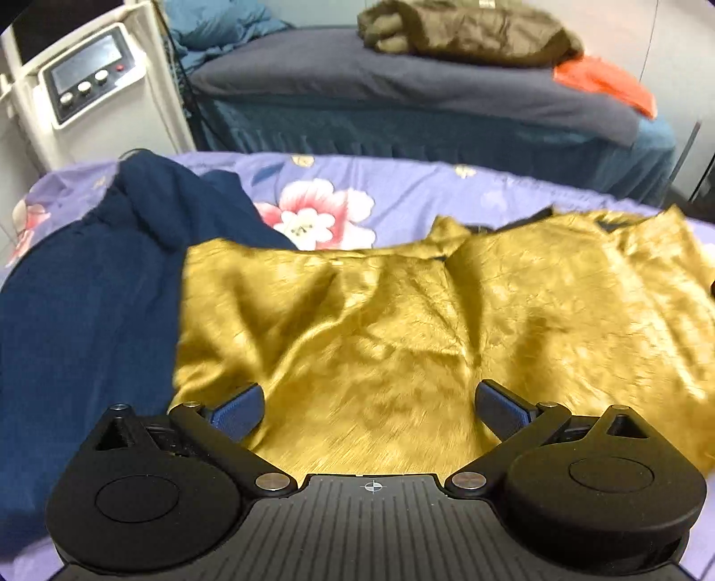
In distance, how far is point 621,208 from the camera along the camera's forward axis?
0.35 metres

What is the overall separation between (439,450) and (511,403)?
0.151ft

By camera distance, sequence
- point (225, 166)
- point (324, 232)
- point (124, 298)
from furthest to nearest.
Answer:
point (225, 166)
point (324, 232)
point (124, 298)

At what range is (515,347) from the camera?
0.17 meters

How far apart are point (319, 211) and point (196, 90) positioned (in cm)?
105.3

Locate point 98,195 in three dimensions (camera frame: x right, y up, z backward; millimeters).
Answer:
(-466, 184, -416)

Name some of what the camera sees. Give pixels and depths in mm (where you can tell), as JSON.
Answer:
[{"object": "screen", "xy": [82, 72]}, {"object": "dark blue garment", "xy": [90, 291], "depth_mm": 224}, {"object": "purple floral bed sheet", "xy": [402, 188], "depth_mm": 359}, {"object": "large golden-yellow velvety garment", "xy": [402, 313]}]

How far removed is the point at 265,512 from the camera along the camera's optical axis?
0.165ft

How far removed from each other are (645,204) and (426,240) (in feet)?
2.69

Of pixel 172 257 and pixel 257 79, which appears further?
pixel 257 79

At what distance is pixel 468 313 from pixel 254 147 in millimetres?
1104

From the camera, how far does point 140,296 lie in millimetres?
221

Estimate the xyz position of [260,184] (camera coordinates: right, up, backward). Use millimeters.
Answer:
(-129, 141, -372)

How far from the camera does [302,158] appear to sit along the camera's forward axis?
0.41 metres

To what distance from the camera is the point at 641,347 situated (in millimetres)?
158

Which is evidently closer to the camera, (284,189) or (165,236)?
(165,236)

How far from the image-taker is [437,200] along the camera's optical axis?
0.34m

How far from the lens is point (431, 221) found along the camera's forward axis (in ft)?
1.06
